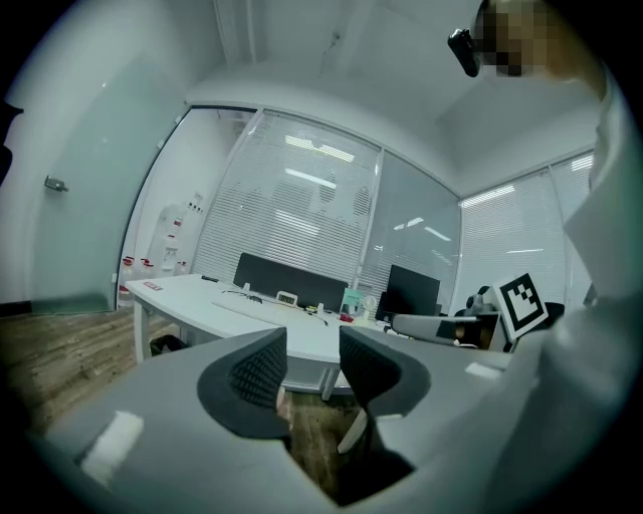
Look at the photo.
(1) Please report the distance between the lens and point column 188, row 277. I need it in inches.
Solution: About 30.7 inches.
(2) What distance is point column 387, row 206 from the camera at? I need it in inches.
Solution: About 51.4 inches.
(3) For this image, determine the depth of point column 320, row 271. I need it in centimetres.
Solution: About 114.1 centimetres.
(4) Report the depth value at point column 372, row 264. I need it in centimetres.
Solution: About 122.3 centimetres.
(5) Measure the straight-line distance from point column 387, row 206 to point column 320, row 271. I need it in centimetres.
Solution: About 86.4 centimetres.
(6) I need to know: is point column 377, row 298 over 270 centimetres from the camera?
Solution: No.
